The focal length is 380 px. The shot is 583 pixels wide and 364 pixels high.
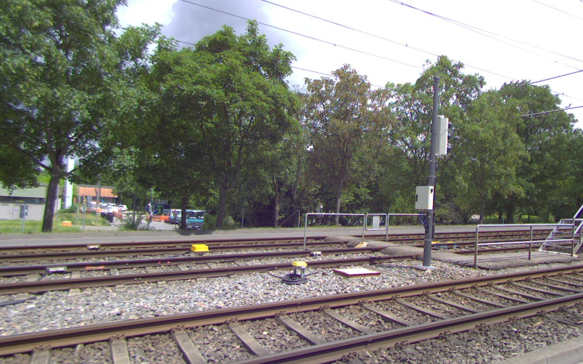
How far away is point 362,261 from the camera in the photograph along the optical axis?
8854 mm

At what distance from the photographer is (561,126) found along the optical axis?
42.1 meters

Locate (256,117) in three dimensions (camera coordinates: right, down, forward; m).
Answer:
(-1.59, -2.83, 17.66)

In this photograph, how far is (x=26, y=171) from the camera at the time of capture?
15.8 metres

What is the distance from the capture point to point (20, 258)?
8287 mm

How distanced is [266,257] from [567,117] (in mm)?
46108

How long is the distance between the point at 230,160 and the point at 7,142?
970 cm

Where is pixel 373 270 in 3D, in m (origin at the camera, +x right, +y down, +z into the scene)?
(1.62, 1.70, 7.37)

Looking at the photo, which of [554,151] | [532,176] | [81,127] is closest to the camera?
[81,127]

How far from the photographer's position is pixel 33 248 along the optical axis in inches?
381

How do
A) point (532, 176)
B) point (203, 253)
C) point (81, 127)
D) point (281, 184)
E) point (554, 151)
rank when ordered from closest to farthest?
point (203, 253)
point (81, 127)
point (281, 184)
point (554, 151)
point (532, 176)

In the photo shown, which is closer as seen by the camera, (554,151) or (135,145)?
(135,145)

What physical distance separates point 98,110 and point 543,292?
14.0 meters

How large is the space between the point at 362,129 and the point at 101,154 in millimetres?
13452

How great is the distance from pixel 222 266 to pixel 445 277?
13.6 ft

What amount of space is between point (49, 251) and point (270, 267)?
503 cm

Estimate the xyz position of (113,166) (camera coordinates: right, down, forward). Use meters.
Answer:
(-7.02, -0.58, 15.34)

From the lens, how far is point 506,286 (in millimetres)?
6807

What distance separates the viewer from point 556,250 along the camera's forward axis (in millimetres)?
11016

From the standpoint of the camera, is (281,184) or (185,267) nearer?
(185,267)

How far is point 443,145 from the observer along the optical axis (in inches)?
337

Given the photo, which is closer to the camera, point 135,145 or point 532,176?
point 135,145

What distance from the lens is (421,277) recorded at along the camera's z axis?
7.29m
